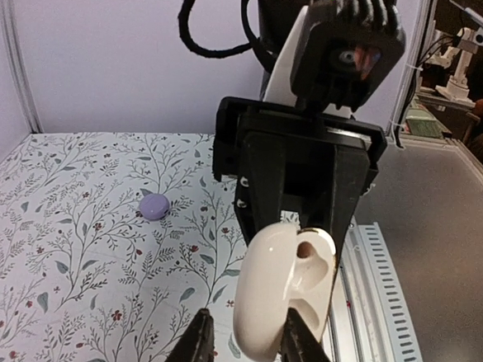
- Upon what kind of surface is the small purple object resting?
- A white surface with a leafy vine pattern
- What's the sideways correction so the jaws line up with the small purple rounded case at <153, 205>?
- left by 5.8in
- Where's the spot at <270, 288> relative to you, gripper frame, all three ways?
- right by 0.3in, up by 0.7in, back by 0.0in
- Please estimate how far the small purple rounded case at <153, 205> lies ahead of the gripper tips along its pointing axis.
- 11.8in
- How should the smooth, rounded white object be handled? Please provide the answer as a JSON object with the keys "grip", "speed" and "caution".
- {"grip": "gentle but secure", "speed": "slow", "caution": "The smooth, curved surface may slip, so confirm a firm hold before moving it."}
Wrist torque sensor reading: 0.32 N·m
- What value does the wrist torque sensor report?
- 0.32 N·m
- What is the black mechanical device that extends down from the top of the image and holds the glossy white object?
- A robotic gripper
